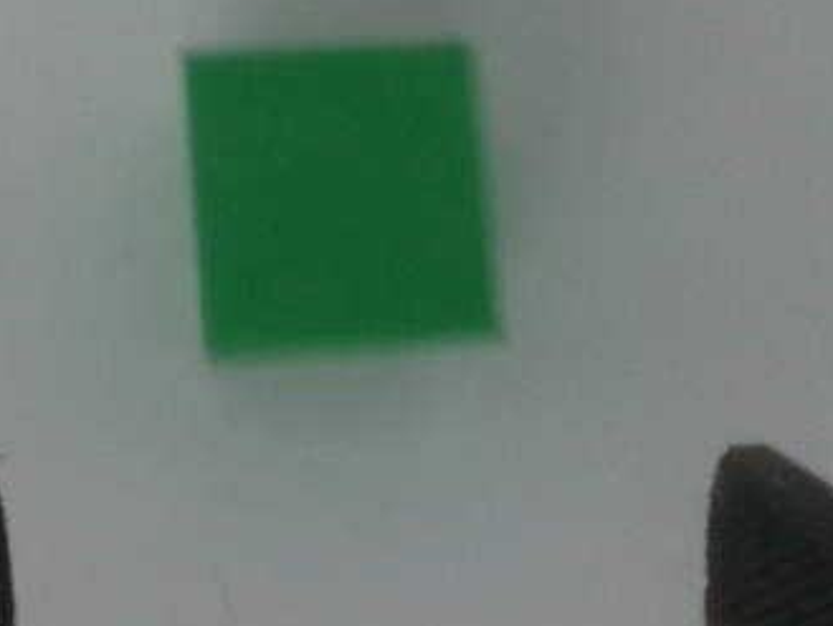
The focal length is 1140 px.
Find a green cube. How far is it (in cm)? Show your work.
Pixel: (332, 130)
Endpoints: (328, 49), (351, 344)
Apparent size = √((351 - 328)² + (344 - 49)²) = 296 px
Actual size ≈ 5.0 cm
Distance = focal length · actual size / apparent size = 1140 · 5.0 / 296 = 19.3 cm
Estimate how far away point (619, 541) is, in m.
0.240
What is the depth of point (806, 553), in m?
0.096
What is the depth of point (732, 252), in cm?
24.5
